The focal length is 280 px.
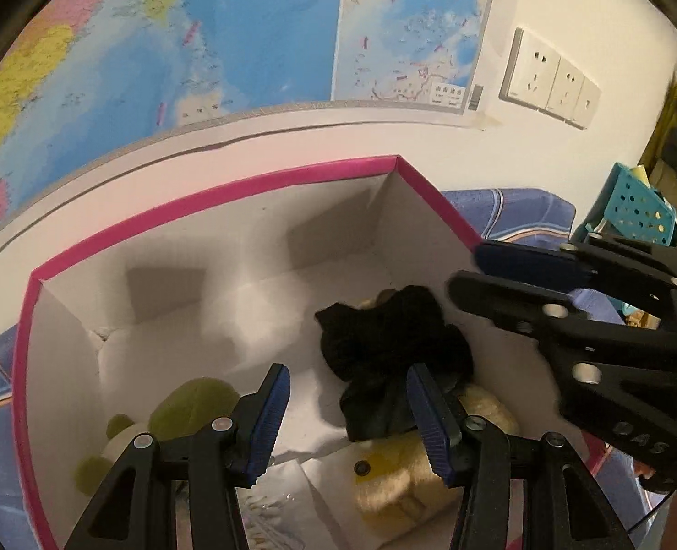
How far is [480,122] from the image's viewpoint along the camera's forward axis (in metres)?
0.22

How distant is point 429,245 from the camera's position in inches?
7.38

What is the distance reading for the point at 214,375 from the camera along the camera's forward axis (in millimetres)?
184

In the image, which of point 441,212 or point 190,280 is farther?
point 190,280

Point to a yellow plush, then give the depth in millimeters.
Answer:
[394, 479], 116 millimeters

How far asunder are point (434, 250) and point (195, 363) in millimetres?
193

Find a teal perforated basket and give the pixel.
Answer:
(636, 204)

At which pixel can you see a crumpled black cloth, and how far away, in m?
[384,337], 0.176 m

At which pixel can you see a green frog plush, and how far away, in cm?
[191, 401], 12.4 cm

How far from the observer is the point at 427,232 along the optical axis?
186mm

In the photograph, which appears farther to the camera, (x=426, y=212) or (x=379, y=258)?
(x=379, y=258)

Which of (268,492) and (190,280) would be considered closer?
(268,492)

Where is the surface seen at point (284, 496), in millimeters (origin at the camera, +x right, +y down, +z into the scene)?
(-34, 132, 130)

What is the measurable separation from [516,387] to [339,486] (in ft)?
0.41

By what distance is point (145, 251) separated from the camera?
157mm

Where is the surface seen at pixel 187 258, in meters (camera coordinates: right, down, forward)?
(-0.107, -0.013, 0.180)

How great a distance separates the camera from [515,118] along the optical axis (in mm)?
229

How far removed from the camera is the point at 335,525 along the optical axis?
12.0cm

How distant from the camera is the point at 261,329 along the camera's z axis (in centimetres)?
21.1

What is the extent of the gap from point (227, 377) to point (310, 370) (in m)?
0.06

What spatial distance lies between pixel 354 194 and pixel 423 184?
5.2 cm
